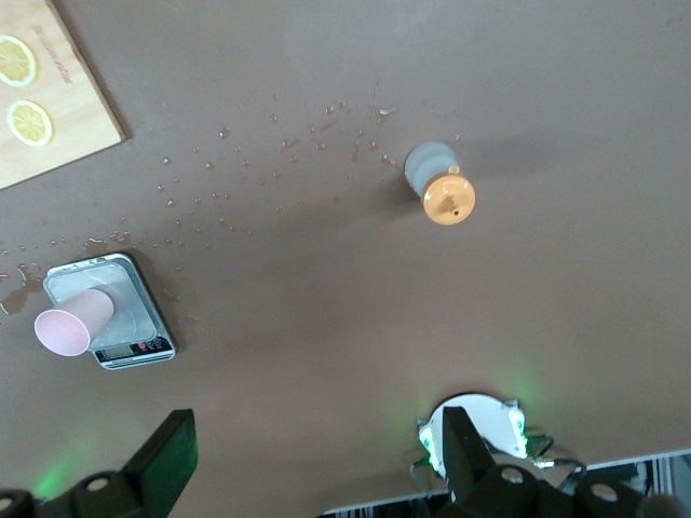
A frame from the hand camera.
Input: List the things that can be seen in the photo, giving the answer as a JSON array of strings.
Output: ["wooden board", "lemon slices", "digital scale", "pink cup", "light blue container with an orange top", "water drops", "white device with green lights", "black gripper parts"]
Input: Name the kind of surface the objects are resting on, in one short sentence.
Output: They are on a smooth, grey-brown surface with water drops on it.
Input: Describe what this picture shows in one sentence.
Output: A pink cup lies on a small digital scale on a wet surface, with lemon slices on a wooden board, a light blue container with an orange top, and black robot gripper parts nearby.
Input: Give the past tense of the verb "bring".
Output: Brought
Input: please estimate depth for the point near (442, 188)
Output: about 425 mm
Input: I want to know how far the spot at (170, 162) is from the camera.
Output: about 592 mm
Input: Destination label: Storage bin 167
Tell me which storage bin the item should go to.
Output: Storage bin 167
